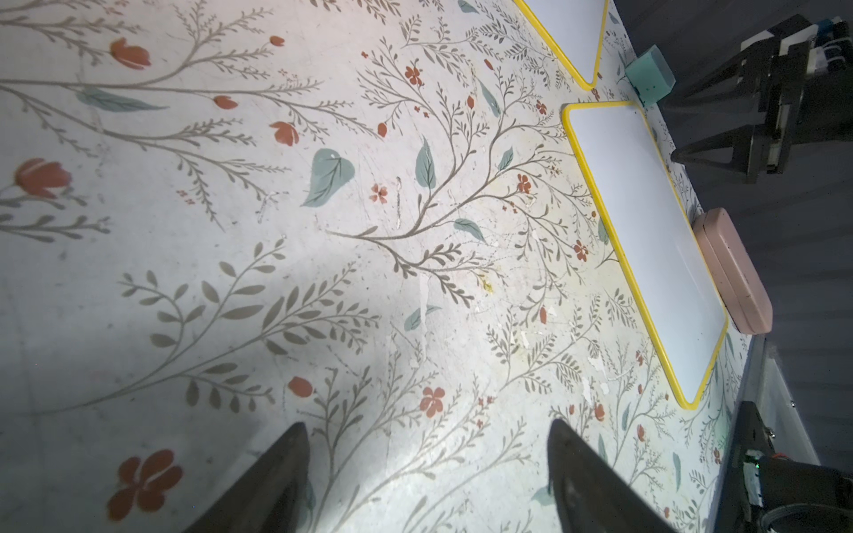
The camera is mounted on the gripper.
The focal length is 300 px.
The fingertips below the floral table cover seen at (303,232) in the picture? Yes
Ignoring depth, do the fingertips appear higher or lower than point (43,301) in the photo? Lower
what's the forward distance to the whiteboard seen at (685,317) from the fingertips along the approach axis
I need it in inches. About 8.2 in
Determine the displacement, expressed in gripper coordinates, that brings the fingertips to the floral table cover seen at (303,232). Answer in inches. Left: 2.1 in, then up: 1.6 in, then forward: 2.4 in
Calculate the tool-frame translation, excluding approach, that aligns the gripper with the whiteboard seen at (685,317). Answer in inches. Right: 11.3 in, then down: 4.3 in
